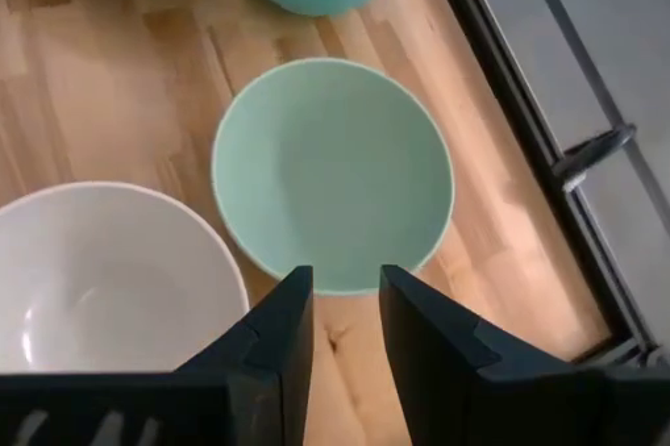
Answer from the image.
L/R offset from the gripper to the white bowl seen at (87, 283) - 14.9cm left
the teal bowl seen at (333, 184) distance (gripper tips) - 22.5cm
fingertip plane to the white bowl seen at (87, 283) - 13.7cm
Image up/down needed from the tool axis for the white bowl seen at (87, 283) - Down
